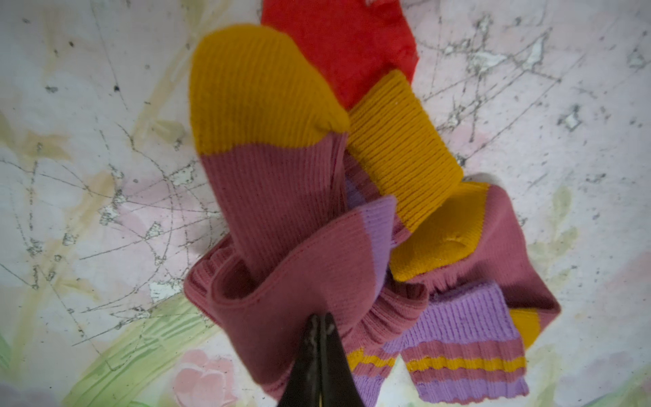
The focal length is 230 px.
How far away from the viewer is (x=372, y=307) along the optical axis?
4.89 inches

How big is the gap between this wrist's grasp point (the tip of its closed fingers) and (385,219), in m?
0.050

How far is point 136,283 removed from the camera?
144mm

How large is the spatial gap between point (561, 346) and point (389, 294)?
0.190 metres

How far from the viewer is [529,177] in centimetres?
13.9

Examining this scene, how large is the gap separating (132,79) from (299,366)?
0.136 m

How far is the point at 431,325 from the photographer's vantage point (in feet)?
0.527

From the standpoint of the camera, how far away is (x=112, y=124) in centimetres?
11.4

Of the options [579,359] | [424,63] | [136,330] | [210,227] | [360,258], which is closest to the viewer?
[360,258]

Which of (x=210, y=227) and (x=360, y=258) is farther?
(x=210, y=227)

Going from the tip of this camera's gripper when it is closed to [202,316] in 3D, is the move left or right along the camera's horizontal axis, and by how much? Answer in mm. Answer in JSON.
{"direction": "left", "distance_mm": 81}

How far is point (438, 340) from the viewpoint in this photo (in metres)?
0.165

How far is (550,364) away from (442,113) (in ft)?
0.776

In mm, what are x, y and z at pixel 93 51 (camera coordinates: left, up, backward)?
(103, 62, -103)

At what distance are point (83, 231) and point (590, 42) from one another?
29.0cm

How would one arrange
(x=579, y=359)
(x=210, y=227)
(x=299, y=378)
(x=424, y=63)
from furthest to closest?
(x=579, y=359)
(x=210, y=227)
(x=424, y=63)
(x=299, y=378)

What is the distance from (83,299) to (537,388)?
0.370 metres

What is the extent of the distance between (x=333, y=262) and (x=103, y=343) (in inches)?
7.28

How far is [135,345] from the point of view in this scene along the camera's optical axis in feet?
0.526

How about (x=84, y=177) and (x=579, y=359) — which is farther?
(x=579, y=359)

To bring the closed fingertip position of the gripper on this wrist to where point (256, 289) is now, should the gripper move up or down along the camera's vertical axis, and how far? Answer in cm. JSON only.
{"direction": "up", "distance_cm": 2.3}

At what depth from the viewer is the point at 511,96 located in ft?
0.402

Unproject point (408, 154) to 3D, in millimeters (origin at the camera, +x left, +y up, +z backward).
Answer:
(-46, 21, -120)

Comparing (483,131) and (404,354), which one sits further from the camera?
(404,354)

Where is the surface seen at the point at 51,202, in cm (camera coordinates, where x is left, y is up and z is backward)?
(14.7, -0.2, -12.4)

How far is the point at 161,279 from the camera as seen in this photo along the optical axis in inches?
5.70

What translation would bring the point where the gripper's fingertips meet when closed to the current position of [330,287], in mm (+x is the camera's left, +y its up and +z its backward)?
(-3, 17, 5)
